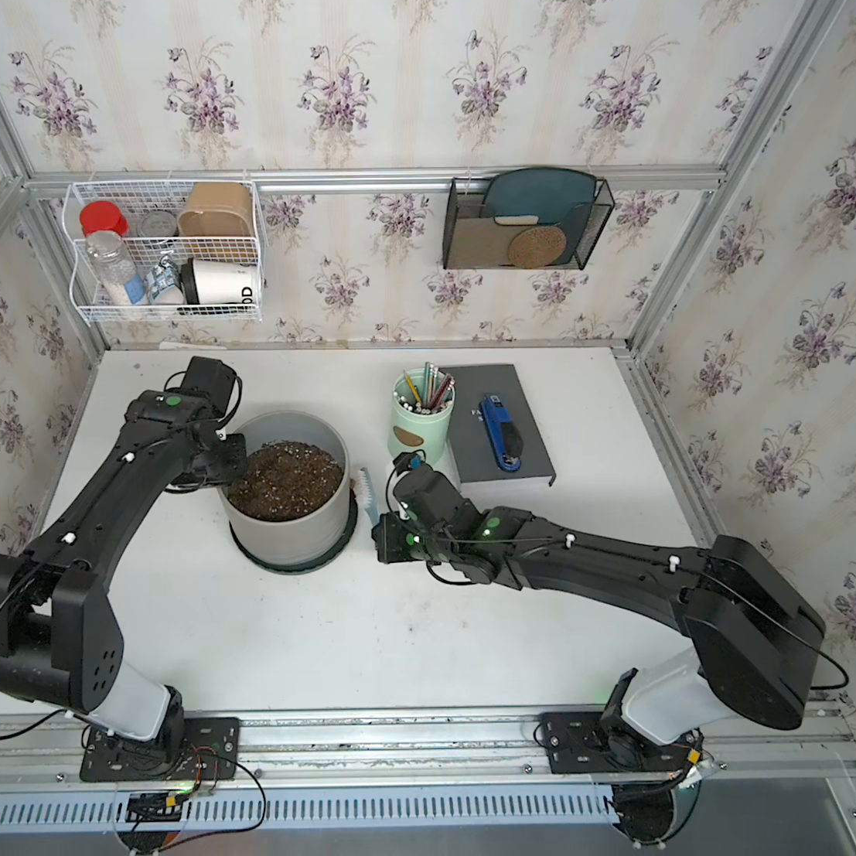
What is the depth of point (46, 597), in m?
0.470
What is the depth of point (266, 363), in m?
1.208
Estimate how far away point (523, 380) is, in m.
1.154
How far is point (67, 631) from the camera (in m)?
0.424
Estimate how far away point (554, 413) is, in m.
1.102
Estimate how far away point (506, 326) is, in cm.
124.7
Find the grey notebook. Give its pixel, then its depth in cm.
(496, 437), 101.0 cm
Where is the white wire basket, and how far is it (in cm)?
(138, 256), 95.8 cm
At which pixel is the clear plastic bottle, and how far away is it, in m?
(111, 263), 0.872 m
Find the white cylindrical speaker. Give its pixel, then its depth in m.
(202, 282), 0.942 m
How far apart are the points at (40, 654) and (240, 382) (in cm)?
37.5
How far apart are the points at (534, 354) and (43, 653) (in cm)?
106.4
